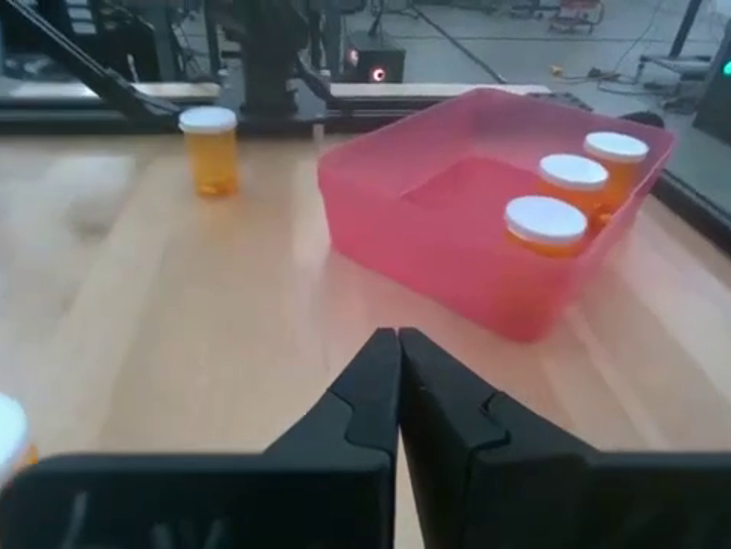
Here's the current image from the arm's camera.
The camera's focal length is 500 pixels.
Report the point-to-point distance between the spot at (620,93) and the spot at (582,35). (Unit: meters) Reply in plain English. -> Measured point to point, the spot at (620,93) and the spot at (582,35) are 0.889 metres apart.
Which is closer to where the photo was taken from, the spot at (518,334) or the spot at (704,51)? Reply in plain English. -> In the comparison between the spot at (518,334) and the spot at (704,51), the closer to the camera is the spot at (518,334).
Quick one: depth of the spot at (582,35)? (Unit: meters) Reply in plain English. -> The distance between the lens and the spot at (582,35) is 4.157 metres.
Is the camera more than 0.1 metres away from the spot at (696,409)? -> Yes
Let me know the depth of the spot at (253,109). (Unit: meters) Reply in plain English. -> The spot at (253,109) has a depth from the camera of 0.541 metres.
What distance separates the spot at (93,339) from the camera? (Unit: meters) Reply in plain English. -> From the lens, the spot at (93,339) is about 0.288 metres away.
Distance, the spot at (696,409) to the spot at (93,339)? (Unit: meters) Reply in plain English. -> distance from the spot at (696,409) to the spot at (93,339) is roughly 0.346 metres
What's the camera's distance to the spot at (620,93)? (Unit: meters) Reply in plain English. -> Looking through the camera, the spot at (620,93) is about 3.601 metres away.
